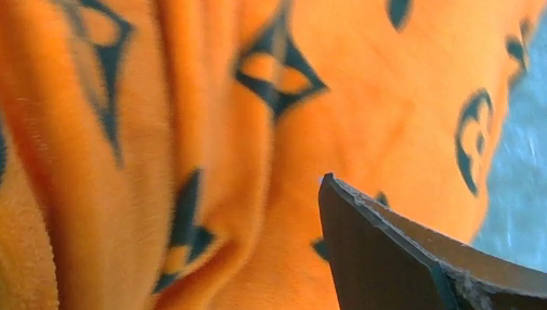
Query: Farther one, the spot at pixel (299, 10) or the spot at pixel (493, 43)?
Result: The spot at pixel (493, 43) lies farther out.
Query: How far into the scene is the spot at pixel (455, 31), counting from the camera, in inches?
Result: About 10.5 in.
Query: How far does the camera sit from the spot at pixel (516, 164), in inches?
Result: 15.0 in or so.
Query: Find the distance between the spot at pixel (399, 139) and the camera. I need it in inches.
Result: 9.8 in from the camera.
